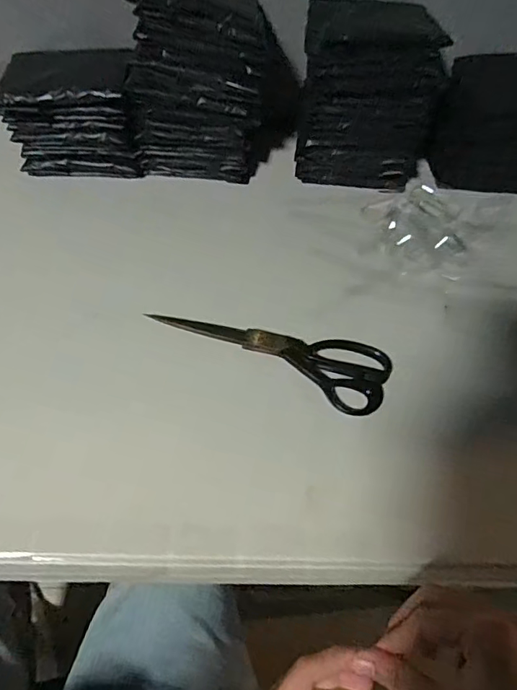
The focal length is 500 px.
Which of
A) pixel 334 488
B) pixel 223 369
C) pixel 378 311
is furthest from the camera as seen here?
pixel 378 311

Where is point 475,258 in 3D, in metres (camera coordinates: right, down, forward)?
(0.265, -0.105, 0.604)

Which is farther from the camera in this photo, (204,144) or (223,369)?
(204,144)

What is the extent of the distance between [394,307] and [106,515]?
14.33 inches

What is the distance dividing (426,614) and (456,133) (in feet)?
1.904

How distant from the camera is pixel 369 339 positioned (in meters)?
0.528

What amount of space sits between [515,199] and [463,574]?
49.5 cm

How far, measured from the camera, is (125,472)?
47.1cm

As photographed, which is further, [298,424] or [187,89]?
[187,89]

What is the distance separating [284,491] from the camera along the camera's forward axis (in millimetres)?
426

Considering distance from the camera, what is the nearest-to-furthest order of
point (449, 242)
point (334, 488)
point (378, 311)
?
1. point (334, 488)
2. point (378, 311)
3. point (449, 242)

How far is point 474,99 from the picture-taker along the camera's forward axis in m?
0.630

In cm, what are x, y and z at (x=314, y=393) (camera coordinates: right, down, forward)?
(5.4, 4.7, 47.5)

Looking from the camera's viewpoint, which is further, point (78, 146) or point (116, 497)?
point (78, 146)

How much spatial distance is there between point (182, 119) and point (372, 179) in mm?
248

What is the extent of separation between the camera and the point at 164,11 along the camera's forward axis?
1.636ft

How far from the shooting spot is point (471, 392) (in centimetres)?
49.5

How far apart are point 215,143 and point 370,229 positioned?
220 millimetres

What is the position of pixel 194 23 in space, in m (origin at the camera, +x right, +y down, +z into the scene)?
(-0.066, -0.331, 0.510)

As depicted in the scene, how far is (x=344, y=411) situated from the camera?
471 millimetres

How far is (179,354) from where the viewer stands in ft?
1.647

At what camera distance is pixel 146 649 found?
0.513 m

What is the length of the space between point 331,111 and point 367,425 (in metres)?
0.367
